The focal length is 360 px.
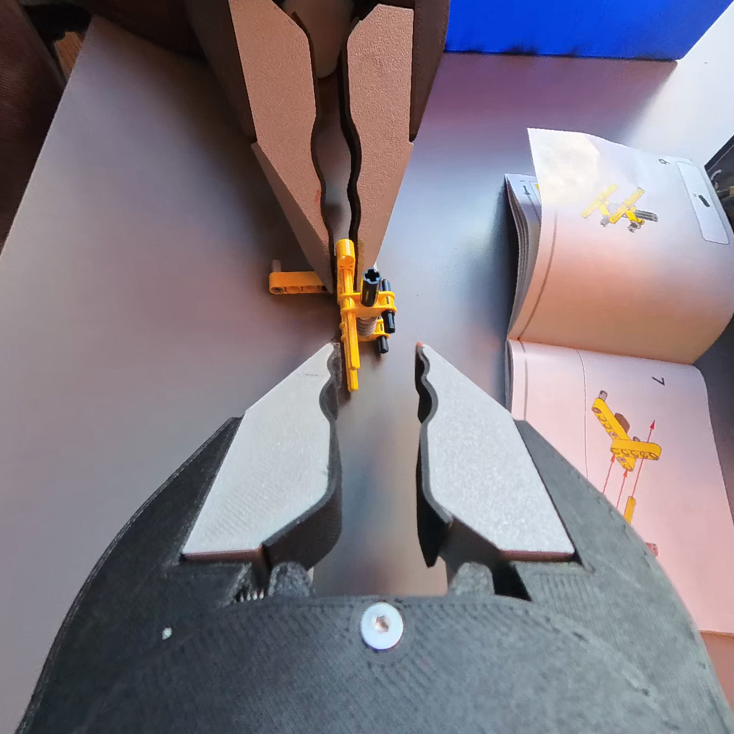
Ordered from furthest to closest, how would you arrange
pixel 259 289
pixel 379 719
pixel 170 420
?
pixel 259 289 → pixel 170 420 → pixel 379 719

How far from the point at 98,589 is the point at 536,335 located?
0.181m

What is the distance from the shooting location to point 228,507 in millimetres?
71

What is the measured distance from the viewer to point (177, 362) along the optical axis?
0.539 ft

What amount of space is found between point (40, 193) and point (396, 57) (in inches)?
7.39

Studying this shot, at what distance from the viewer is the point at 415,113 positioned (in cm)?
14.4

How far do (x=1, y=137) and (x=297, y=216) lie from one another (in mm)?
168

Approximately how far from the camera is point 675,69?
11.02 inches

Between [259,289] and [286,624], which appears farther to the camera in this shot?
[259,289]

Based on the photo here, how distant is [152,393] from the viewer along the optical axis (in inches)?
6.22

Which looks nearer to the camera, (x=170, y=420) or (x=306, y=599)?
(x=306, y=599)

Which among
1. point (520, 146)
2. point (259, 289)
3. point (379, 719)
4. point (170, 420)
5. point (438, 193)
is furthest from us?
point (520, 146)

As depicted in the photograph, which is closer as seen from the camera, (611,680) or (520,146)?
(611,680)

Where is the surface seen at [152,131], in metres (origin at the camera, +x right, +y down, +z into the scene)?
(-0.122, -0.134, 0.214)

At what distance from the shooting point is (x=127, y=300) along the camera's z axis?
17.4 cm

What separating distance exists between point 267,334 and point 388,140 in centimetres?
9.7

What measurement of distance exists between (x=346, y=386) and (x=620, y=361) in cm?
13.8

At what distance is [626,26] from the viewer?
255 mm

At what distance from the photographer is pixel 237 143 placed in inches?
8.51

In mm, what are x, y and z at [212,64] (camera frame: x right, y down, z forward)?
(-54, -105, 130)

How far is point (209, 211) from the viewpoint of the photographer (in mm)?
197

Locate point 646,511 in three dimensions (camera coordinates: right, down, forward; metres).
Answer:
(0.125, 0.065, 0.151)

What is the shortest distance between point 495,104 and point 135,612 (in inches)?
12.44
